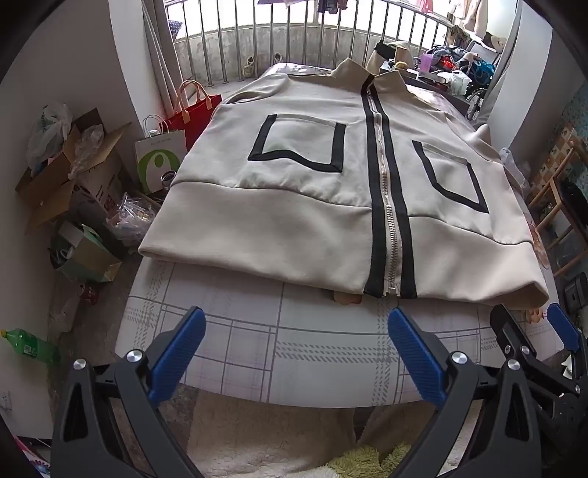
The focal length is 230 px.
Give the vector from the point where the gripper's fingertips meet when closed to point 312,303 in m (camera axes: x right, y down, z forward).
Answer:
(0.016, 0.010, 0.046)

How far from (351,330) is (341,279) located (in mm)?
42

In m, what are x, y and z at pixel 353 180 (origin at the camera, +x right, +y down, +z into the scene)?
(0.067, -0.075, 0.240)

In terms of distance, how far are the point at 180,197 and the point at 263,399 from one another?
20.2 centimetres

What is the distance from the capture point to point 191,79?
1.562 metres

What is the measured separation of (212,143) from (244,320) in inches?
9.14

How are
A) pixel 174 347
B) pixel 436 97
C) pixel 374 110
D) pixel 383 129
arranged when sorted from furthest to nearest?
pixel 436 97
pixel 374 110
pixel 383 129
pixel 174 347

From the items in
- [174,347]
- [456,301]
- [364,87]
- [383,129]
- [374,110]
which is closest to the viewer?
[174,347]

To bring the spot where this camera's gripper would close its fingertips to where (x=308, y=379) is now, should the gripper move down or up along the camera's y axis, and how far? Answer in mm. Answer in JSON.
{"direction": "down", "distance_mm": 62}

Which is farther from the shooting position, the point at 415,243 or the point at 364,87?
the point at 364,87

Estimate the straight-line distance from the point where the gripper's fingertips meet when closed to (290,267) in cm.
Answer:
5.4

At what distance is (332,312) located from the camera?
173 millimetres

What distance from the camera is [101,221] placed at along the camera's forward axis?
67.4 cm

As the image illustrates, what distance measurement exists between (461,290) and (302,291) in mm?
156

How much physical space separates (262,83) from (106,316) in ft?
2.990

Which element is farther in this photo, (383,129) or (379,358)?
(383,129)

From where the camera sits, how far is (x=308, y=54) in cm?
153.8

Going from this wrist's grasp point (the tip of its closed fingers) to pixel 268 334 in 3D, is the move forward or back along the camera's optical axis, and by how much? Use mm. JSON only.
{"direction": "forward", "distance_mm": 32}

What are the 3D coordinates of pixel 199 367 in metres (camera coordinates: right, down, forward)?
(-0.072, 0.092, 0.145)

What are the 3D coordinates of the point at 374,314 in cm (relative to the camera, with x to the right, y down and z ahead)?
(6.6, 5.5, 17.2)

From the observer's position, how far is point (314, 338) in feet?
0.531

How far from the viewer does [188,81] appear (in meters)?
0.754

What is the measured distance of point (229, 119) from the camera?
0.985 feet

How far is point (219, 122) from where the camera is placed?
0.293m

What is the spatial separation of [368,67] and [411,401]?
2.162m

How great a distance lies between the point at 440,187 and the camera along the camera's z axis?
0.243 metres

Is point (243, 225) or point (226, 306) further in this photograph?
point (243, 225)
